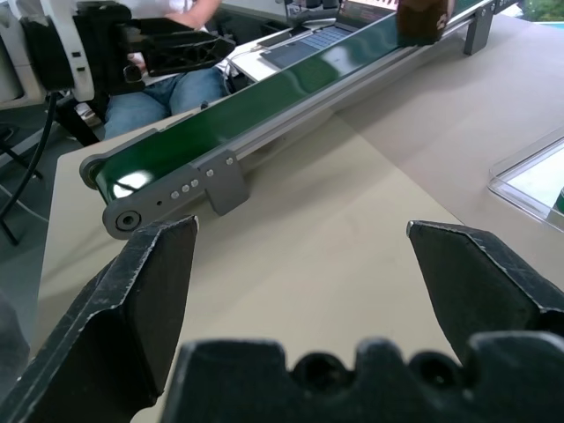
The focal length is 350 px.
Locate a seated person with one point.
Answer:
(168, 83)

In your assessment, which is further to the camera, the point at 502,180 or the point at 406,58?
the point at 406,58

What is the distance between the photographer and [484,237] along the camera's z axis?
0.245ft

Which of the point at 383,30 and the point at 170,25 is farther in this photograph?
the point at 383,30

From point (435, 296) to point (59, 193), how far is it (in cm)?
50.2

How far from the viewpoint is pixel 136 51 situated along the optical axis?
0.925 ft

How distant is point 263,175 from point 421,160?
0.18 meters

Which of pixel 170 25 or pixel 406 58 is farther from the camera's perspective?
pixel 406 58

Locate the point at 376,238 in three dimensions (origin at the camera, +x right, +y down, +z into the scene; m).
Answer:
(0.091, 0.024, 0.318)

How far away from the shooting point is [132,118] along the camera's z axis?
0.86m

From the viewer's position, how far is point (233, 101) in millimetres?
381

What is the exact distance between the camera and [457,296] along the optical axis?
0.08m

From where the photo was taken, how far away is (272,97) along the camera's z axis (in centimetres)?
38.3

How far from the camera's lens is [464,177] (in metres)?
0.35

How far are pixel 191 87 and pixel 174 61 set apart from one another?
1.941 feet

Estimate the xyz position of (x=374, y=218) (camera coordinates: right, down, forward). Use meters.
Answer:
(0.094, 0.006, 0.336)

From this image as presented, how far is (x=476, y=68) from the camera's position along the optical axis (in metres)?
0.51

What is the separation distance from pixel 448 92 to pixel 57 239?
0.54m
